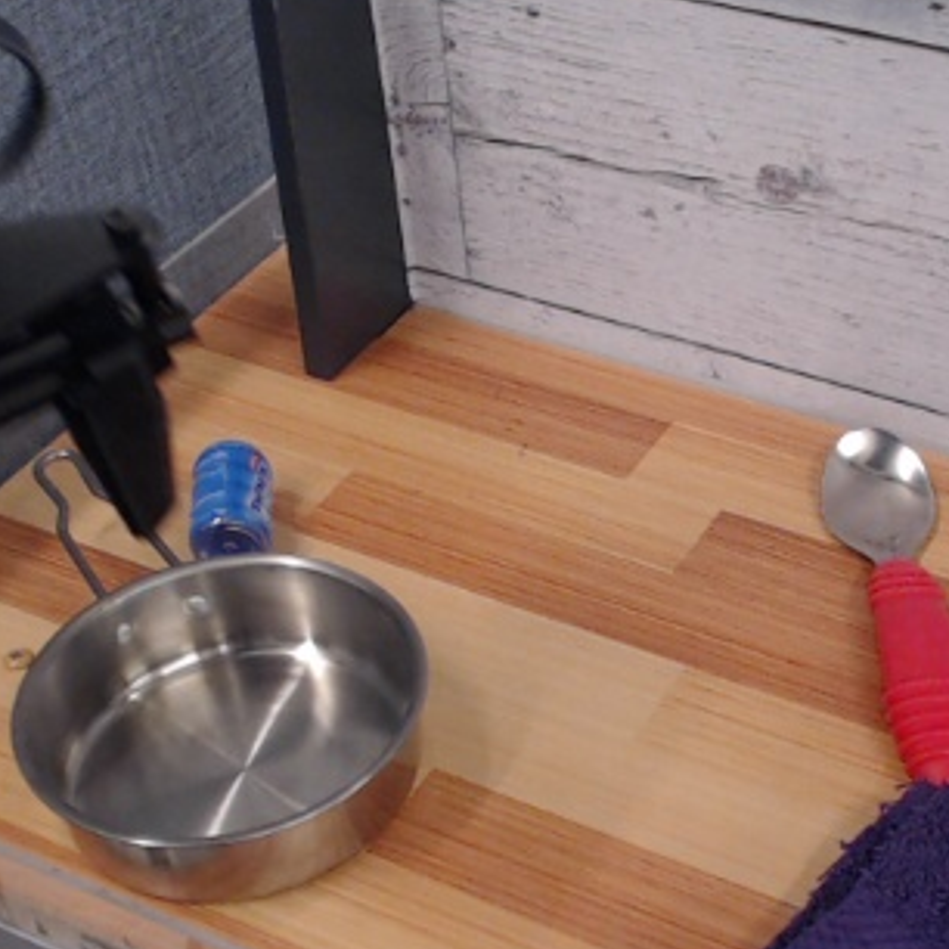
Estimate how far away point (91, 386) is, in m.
0.342
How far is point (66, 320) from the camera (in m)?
0.341
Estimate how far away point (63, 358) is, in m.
0.346
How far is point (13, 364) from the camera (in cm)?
34.6
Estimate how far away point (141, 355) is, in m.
0.344
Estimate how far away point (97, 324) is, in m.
0.344
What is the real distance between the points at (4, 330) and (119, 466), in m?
0.040
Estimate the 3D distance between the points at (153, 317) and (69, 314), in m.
0.016
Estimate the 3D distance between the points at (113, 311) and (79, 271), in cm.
1.3
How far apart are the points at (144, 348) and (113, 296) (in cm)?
1.4
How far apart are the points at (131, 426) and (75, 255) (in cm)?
3.5
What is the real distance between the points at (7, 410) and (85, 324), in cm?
2.3
